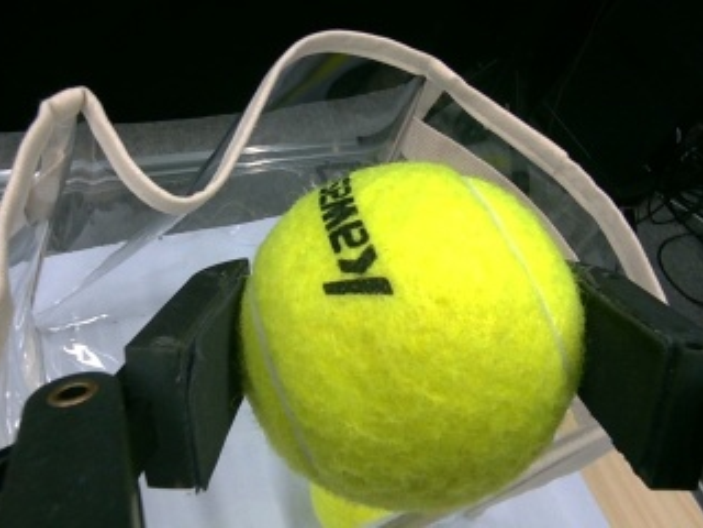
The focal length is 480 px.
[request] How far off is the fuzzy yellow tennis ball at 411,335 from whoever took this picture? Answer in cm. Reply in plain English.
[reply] Along the camera's viewing axis, the fuzzy yellow tennis ball at 411,335 is 6.8 cm out.
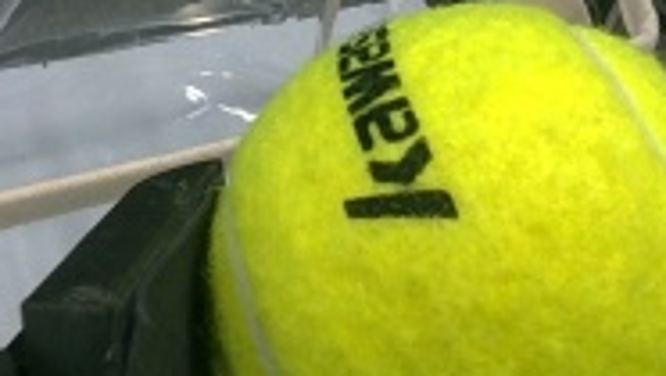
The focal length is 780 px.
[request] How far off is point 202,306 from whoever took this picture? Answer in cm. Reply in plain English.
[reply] Along the camera's viewing axis, point 202,306 is 8.8 cm out.
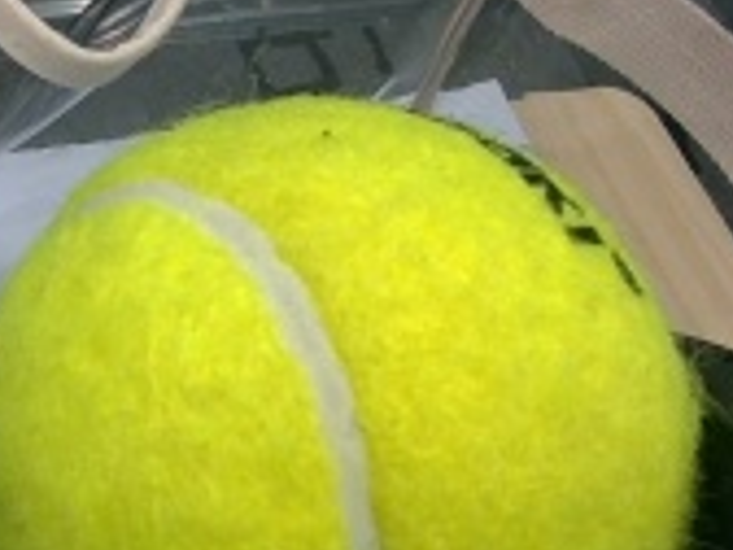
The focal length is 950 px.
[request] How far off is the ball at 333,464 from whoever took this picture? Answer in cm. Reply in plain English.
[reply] Along the camera's viewing axis, the ball at 333,464 is 6.4 cm out.
